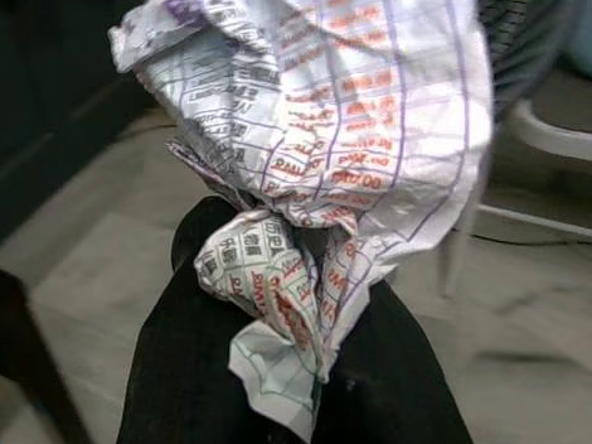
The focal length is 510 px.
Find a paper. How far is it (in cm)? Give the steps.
Position in the image: (313, 54)
Edges: (208, 182), (489, 76)
Apparent size = √((489 - 208)² + (182 - 76)²) = 300 px
Actual size ≈ 4.1 cm
Depth = focal length × actual size / apparent size = 510 × 4.1 / 300 = 7.0 cm
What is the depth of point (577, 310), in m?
0.92
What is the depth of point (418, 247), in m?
0.07
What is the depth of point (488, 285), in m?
0.97
